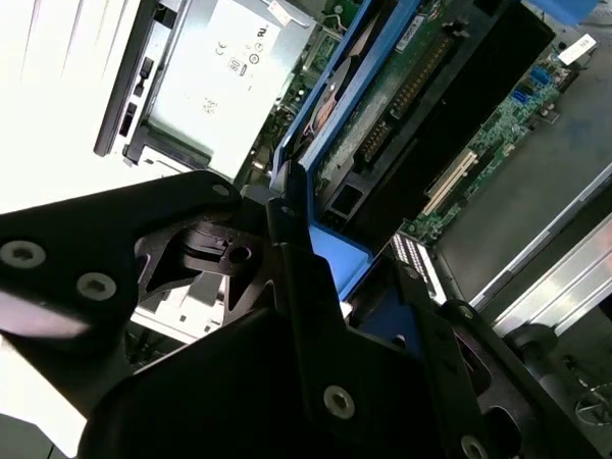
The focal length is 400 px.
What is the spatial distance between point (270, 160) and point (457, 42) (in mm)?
332

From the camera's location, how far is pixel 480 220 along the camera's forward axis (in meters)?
0.424

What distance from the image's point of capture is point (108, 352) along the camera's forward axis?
0.069m

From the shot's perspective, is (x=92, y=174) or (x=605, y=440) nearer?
(x=92, y=174)

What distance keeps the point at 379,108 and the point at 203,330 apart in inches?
21.77

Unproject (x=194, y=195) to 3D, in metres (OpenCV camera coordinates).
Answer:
(-0.028, -0.009, 0.101)

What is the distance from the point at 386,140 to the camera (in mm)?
125

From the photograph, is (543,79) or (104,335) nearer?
(104,335)

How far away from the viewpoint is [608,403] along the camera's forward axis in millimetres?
1620

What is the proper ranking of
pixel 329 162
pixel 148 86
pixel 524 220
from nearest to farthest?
pixel 329 162
pixel 148 86
pixel 524 220

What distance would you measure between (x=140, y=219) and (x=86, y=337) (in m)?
0.029

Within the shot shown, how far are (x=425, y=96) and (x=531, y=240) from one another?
261 millimetres

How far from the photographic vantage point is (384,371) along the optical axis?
8.2 centimetres

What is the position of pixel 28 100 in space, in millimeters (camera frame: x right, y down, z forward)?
(-310, -144, 443)

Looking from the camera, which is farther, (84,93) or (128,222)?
(84,93)

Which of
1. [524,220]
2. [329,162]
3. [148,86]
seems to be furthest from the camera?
[524,220]

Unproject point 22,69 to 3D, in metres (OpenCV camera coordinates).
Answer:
(-0.304, -0.172, 0.427)

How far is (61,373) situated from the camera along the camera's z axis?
6.4cm

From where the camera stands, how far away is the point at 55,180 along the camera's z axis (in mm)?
493

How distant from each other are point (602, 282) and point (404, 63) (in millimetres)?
576

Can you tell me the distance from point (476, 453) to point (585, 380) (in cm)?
208.7

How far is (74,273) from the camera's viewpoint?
68 mm

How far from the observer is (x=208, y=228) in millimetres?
103
